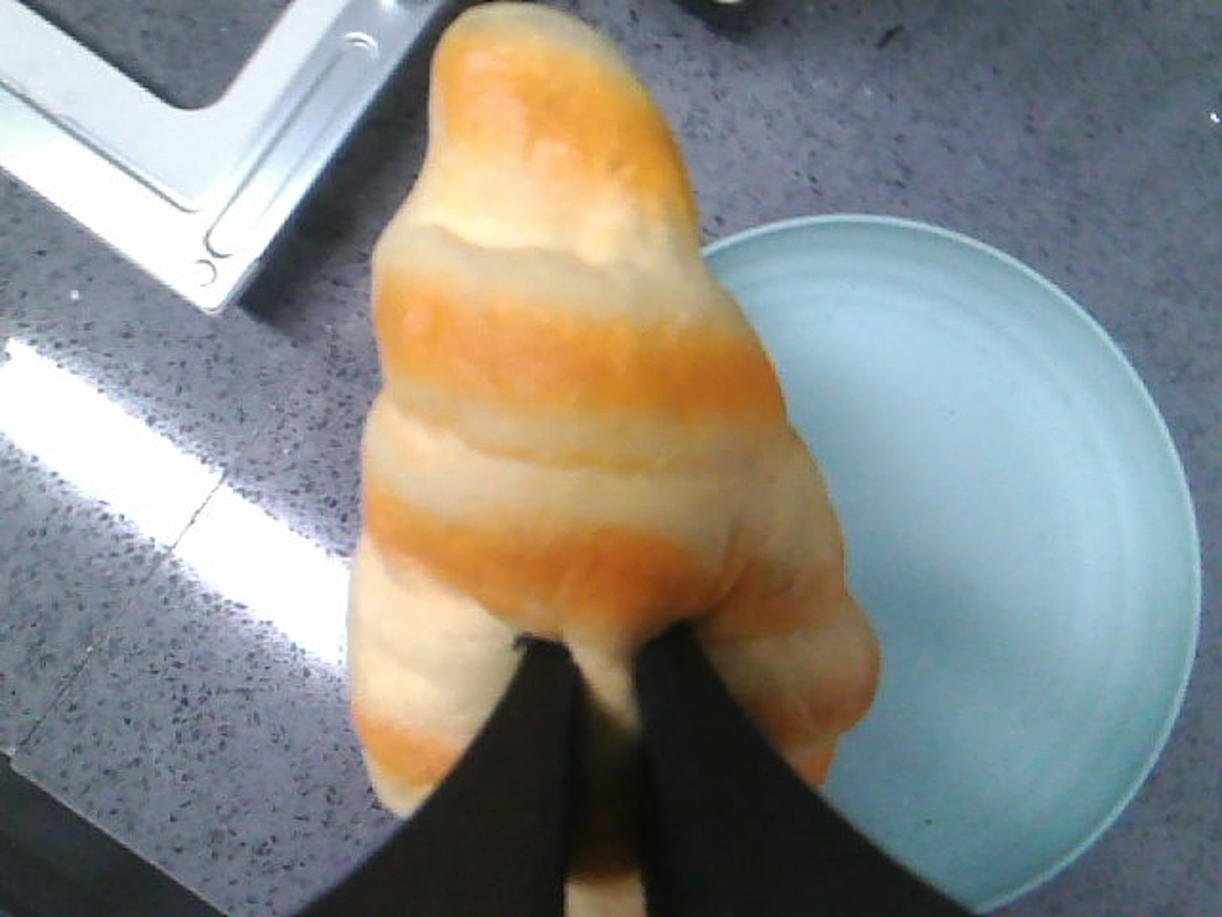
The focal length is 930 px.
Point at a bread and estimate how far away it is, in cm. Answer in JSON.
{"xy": [592, 476], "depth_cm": 10.2}
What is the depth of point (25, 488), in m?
0.269
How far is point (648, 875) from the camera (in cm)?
10.1
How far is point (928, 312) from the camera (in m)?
0.296
